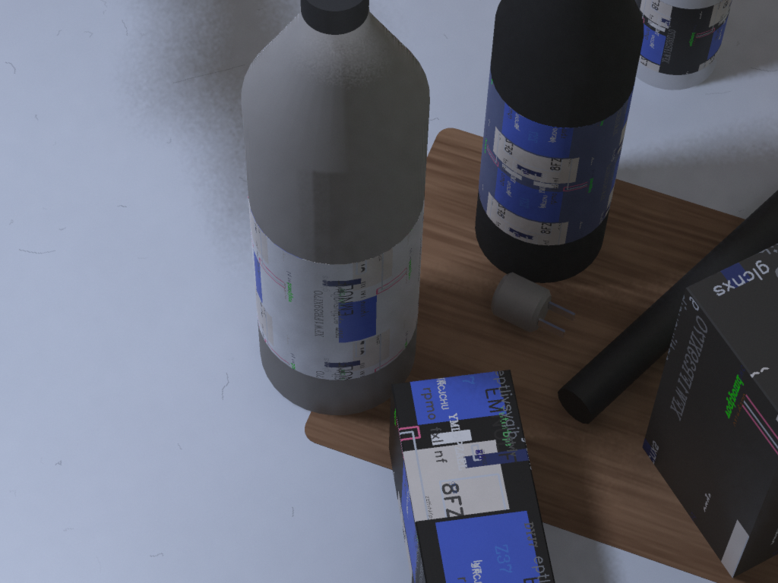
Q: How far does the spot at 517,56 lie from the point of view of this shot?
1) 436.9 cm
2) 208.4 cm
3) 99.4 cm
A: 3
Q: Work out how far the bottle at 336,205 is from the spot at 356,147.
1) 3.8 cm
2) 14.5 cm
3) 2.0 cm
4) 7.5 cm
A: 1
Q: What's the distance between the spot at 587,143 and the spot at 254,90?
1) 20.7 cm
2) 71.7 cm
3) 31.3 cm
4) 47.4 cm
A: 1
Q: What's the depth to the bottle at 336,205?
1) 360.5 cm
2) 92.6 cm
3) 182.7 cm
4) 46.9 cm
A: 2
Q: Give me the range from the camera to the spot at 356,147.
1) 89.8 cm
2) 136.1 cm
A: 1
